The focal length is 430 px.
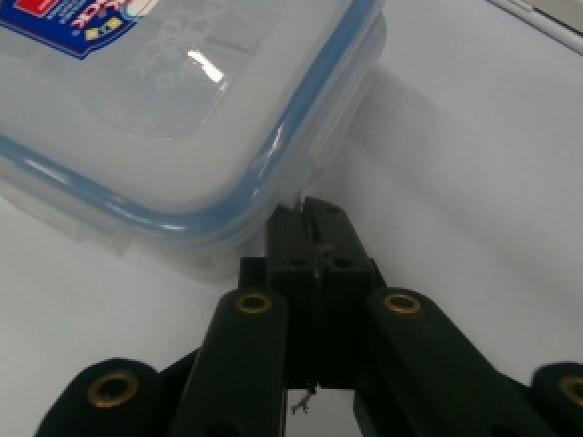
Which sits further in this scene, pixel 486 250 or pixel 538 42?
pixel 538 42

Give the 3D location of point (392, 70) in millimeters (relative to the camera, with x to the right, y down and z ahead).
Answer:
(36, -53, 157)

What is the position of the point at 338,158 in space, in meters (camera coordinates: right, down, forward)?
(0.015, -0.019, 0.141)

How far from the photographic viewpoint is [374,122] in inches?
5.80

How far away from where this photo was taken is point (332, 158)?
139mm

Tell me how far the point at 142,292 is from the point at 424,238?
8.3 cm

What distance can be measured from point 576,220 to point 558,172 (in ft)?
0.05

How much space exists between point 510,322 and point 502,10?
12.0 centimetres

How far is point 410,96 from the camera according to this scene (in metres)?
0.15

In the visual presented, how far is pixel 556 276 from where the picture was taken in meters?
0.13

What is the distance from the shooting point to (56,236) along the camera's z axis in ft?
0.42

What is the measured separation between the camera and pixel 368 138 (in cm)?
14.5

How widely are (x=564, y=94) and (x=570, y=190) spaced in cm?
3.8

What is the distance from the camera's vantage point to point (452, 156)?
0.14m

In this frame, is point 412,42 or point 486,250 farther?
point 412,42

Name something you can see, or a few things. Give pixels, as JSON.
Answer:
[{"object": "container", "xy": [116, 86]}]

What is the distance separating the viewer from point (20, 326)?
11.7cm

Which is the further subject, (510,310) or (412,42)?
(412,42)
